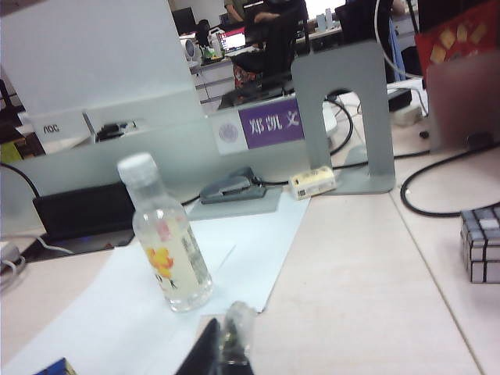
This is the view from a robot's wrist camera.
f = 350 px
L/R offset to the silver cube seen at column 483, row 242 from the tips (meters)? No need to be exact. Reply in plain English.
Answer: It's 0.24 meters right.
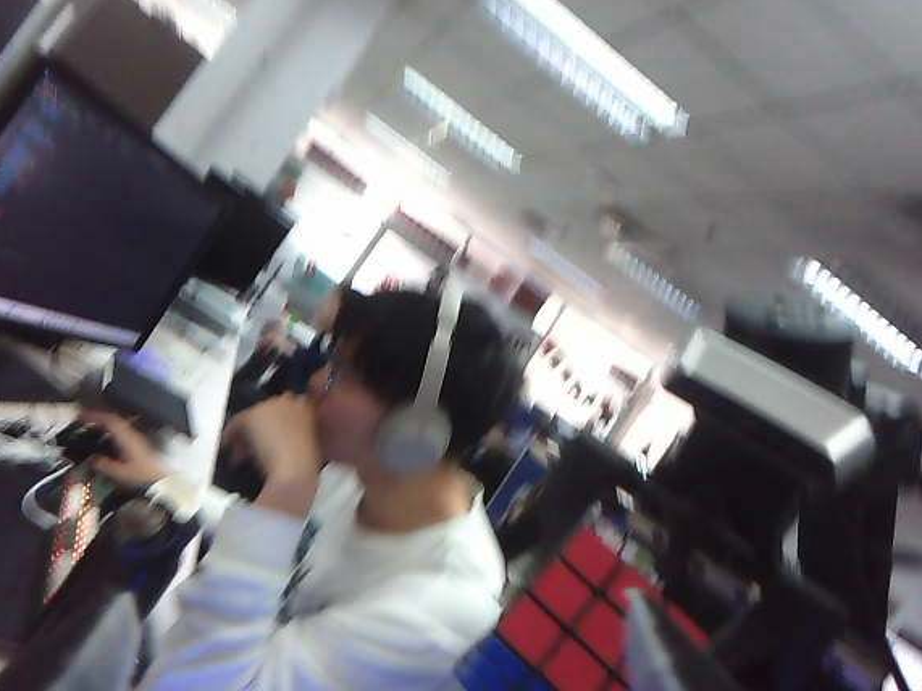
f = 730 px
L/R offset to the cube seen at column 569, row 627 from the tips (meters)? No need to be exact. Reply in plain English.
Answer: It's 0.05 meters right.
